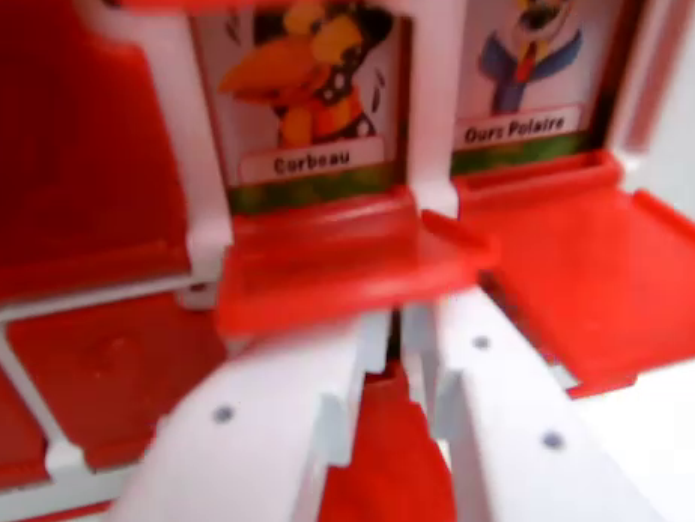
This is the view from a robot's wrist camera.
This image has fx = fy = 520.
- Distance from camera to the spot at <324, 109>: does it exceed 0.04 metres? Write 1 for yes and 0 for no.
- 1
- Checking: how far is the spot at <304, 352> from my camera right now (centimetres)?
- Around 6.1 centimetres.
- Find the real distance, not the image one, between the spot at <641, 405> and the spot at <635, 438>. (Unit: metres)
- Roughly 0.008 metres in a straight line.
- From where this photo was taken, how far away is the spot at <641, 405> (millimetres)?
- Estimated at 124 millimetres.
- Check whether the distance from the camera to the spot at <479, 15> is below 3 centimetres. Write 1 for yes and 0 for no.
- 0
